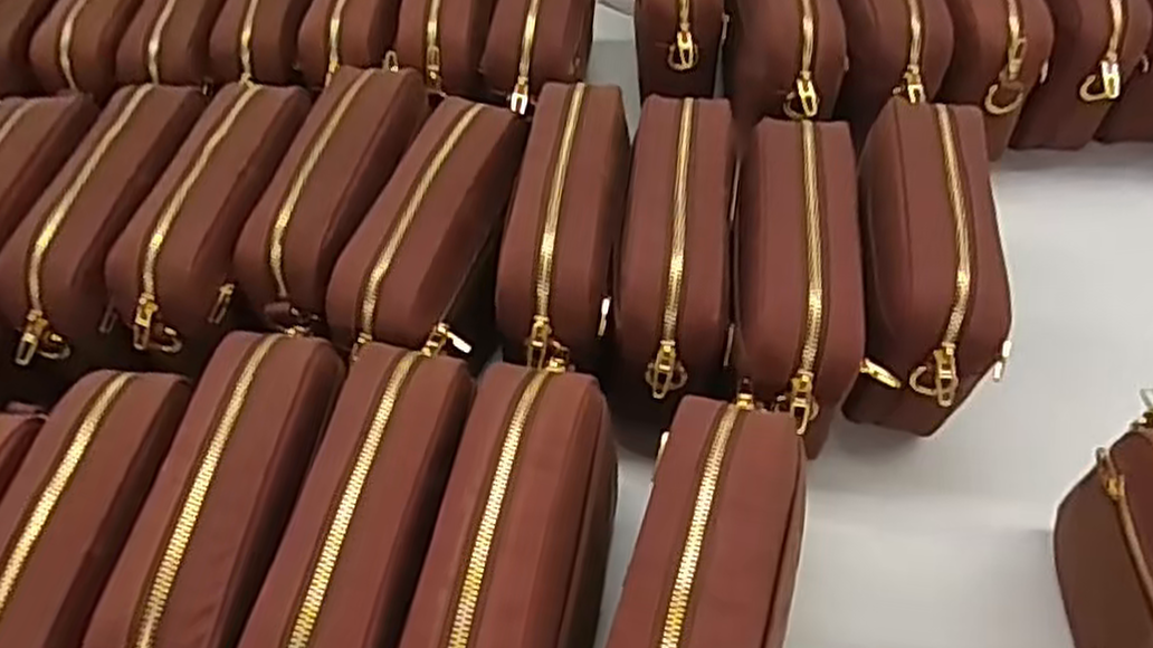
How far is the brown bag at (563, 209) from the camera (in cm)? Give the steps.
Opposite edges: (588, 83), (535, 366)
Physical size ~ 17.0 cm
Apparent size = sqrt((588 - 535)**2 + (366 - 83)**2) = 288 px
Focal length ~ 880 px
Depth = focal length * physical size / apparent size = 880 * 17.0 / 288 = 51.9 cm
